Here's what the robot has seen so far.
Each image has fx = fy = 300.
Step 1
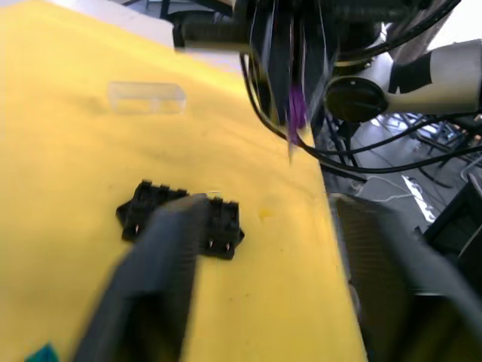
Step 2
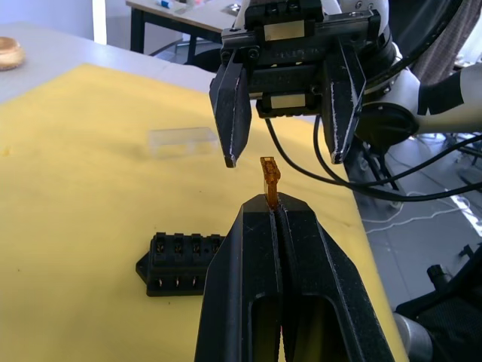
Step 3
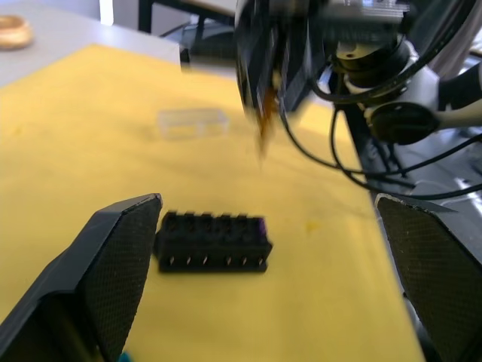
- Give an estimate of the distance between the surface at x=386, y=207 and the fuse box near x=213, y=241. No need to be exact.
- 0.15 meters
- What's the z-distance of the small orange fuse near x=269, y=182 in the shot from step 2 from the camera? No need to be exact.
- 0.09 meters
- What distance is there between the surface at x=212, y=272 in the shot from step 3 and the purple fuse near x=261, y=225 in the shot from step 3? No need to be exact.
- 0.05 meters
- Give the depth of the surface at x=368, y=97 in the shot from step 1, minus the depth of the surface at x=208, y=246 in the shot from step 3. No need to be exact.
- 0.09 meters
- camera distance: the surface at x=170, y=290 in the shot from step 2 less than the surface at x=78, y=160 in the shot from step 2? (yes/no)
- yes
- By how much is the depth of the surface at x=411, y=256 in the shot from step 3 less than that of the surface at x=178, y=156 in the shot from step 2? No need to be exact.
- 0.29 meters
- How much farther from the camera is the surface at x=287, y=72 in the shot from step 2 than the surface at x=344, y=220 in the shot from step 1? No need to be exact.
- 0.06 meters
